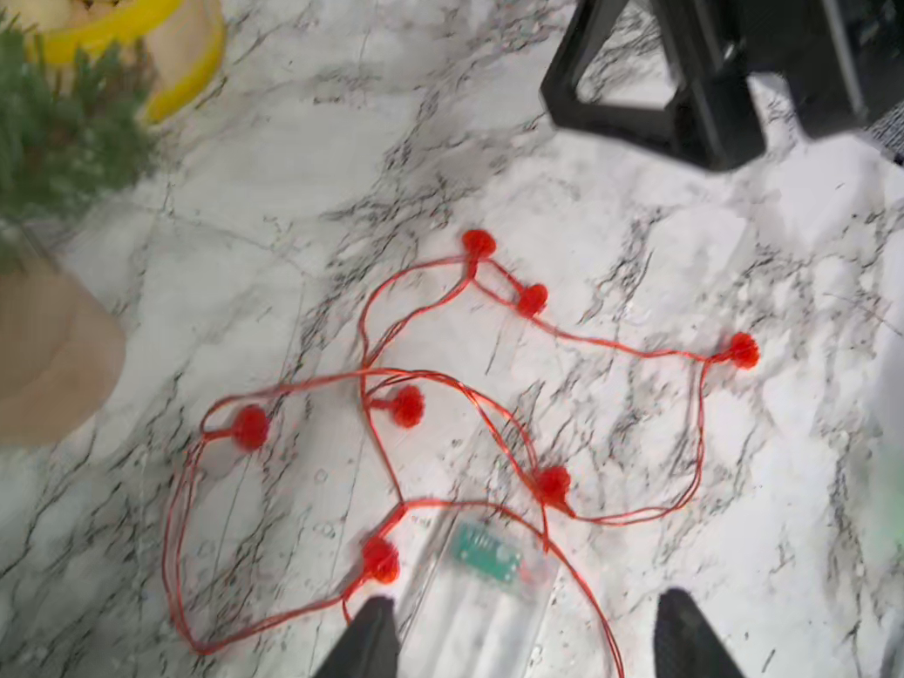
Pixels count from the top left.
- How far forward must the end effector still travel before its fingertips come level with the yellow-rimmed basket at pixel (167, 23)?
A) 19.7 cm
B) 14.0 cm
C) 27.6 cm
- C
- Should you shift left or right to be lined up with the yellow-rimmed basket?
A) left
B) right
- A
